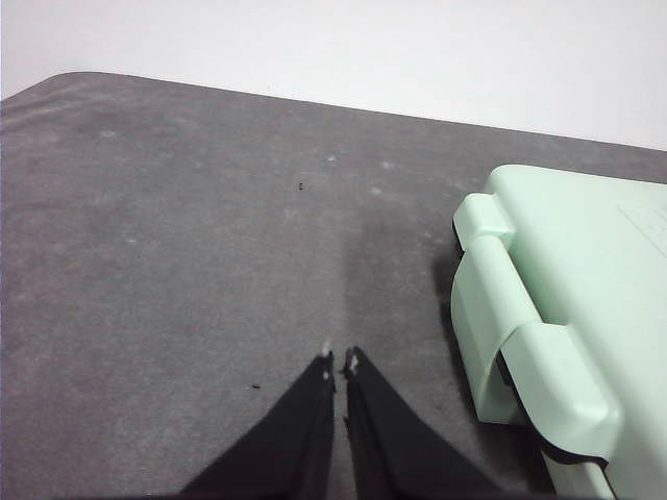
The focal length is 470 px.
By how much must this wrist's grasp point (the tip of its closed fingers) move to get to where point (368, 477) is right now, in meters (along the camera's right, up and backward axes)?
(0.004, -0.014, 0.032)

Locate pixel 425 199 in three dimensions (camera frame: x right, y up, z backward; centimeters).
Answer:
(8.4, 5.1, -47.4)

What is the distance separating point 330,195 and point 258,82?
1.000ft

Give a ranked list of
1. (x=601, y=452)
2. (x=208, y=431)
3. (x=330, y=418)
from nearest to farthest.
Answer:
(x=330, y=418)
(x=601, y=452)
(x=208, y=431)

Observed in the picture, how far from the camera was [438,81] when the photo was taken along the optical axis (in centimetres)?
67.1

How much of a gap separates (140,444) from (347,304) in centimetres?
15.1

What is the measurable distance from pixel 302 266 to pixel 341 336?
2.99 inches

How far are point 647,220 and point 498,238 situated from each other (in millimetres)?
93

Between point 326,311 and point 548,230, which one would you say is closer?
point 548,230

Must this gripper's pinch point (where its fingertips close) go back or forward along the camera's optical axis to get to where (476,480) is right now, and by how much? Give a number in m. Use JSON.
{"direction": "back", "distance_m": 0.054}

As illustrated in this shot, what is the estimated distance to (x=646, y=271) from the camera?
23.3 cm

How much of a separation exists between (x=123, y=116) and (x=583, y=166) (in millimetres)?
570

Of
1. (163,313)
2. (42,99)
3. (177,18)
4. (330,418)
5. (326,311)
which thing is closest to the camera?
(330,418)

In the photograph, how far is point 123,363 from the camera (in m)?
0.26

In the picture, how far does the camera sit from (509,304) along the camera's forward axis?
22.5 cm

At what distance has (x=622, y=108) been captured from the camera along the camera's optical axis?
2.274 feet

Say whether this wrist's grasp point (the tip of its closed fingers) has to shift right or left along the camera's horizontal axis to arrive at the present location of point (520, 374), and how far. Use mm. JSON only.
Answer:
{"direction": "right", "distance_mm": 74}

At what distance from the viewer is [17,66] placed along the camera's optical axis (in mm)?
644

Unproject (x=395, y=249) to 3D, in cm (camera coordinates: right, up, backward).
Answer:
(4.4, 0.1, -38.7)

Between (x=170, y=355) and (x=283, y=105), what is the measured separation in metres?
0.47

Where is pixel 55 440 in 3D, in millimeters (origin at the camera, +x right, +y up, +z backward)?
(-129, -86, -215)

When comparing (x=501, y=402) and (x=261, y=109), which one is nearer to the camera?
(x=501, y=402)

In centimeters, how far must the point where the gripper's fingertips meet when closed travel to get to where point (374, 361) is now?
16.4

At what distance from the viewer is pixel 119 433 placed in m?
0.22

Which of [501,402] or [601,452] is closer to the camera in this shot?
[601,452]

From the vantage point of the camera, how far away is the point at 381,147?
578 mm

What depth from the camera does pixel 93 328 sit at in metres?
0.27
